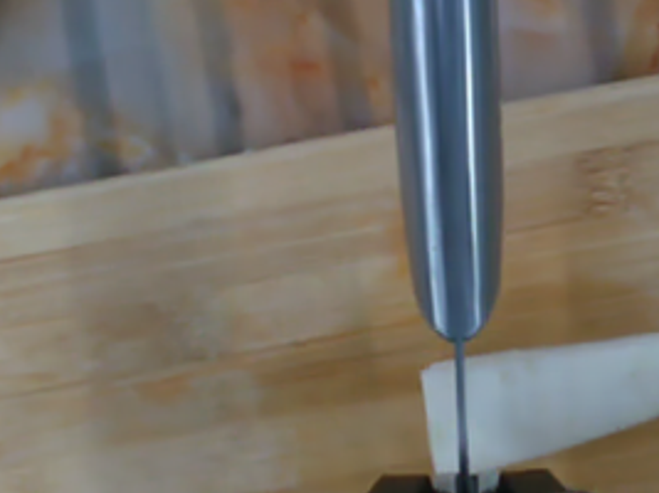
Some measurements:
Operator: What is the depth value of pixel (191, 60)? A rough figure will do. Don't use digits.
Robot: fourteen inches
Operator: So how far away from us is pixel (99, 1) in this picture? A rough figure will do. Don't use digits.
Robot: fourteen inches
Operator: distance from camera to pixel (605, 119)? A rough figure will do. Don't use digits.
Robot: thirteen inches
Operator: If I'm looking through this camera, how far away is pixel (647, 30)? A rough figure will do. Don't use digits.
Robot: thirteen inches
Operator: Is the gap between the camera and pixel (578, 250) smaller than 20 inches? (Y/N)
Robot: Y
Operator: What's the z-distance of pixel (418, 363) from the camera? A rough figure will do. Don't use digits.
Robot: thirteen inches
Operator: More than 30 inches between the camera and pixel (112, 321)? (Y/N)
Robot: N
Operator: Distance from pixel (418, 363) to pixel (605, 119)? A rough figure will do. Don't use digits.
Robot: four inches
